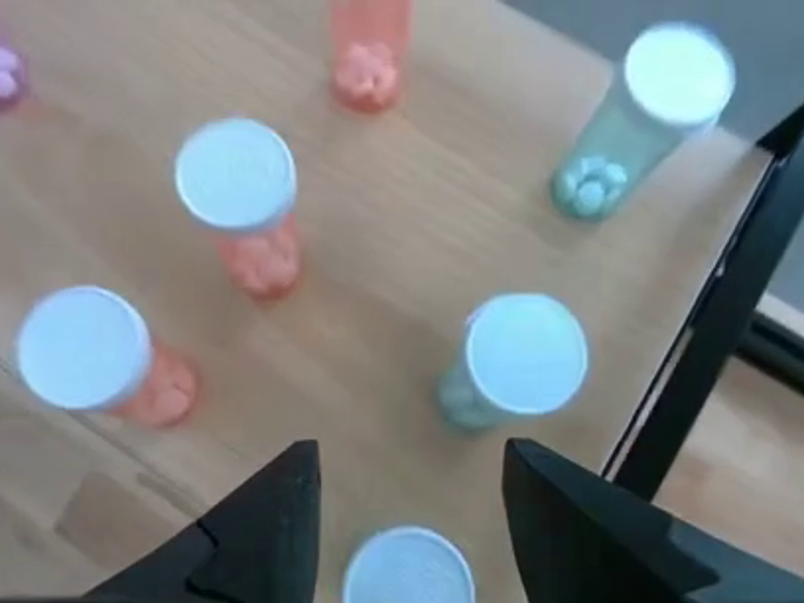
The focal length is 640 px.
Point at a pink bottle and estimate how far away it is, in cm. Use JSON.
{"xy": [359, 42], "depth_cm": 18.7}
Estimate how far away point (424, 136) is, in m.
0.211
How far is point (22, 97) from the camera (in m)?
0.208
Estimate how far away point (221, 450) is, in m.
0.189
